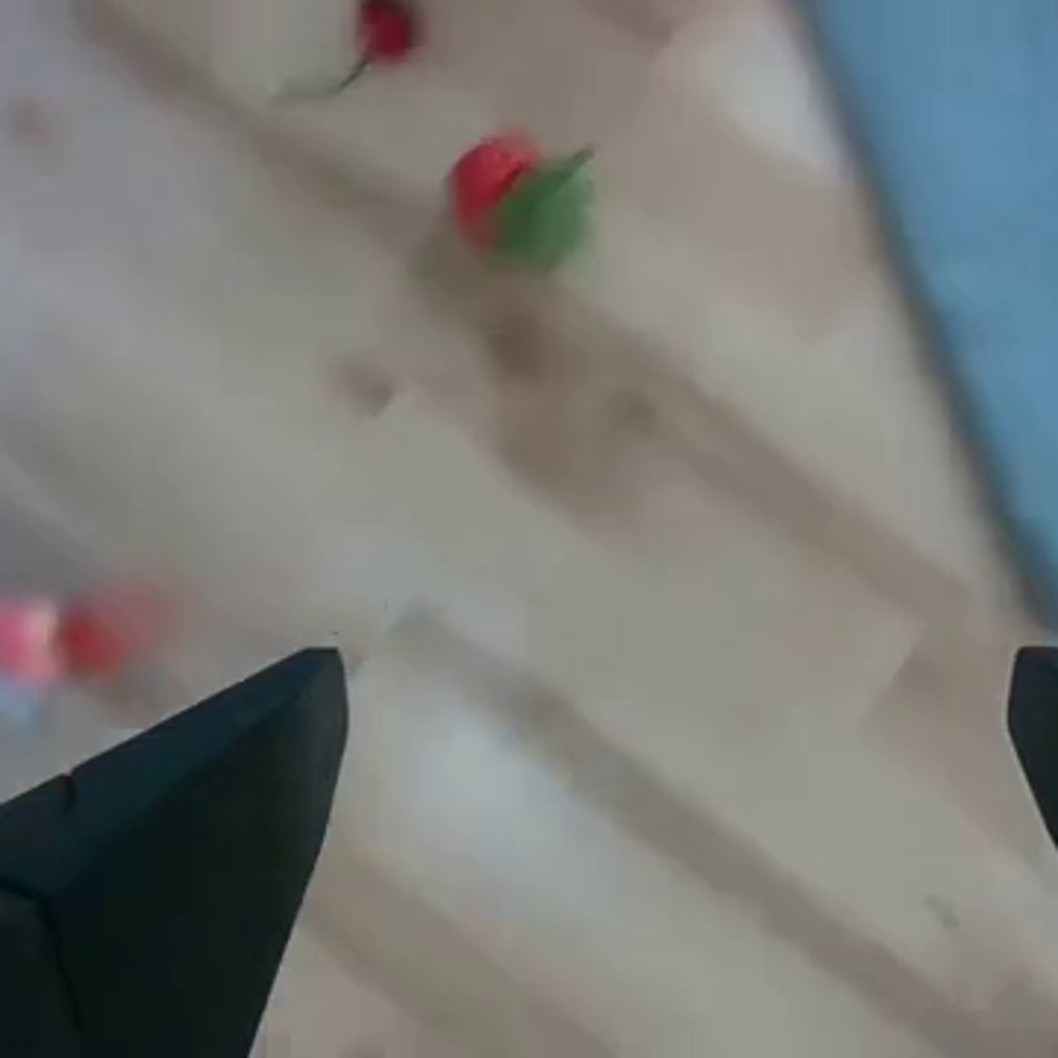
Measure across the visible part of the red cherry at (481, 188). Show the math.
True span ≈ 3.1 cm
Opposite edges: (459, 227), (513, 132)
Apparent span = √((513 - 459)² + (227 - 132)²) = 109 px
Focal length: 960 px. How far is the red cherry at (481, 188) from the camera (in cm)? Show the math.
Distance = focal length × true span / apparent span = 960 × 3.1 / 109 = 27.3 cm
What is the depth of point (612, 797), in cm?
28.5
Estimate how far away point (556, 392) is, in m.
0.30
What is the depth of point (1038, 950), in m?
0.28
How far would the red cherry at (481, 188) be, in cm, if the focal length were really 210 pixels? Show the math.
Distance = focal length × true span / apparent span = 210 × 3.1 / 109 = 6.0 cm
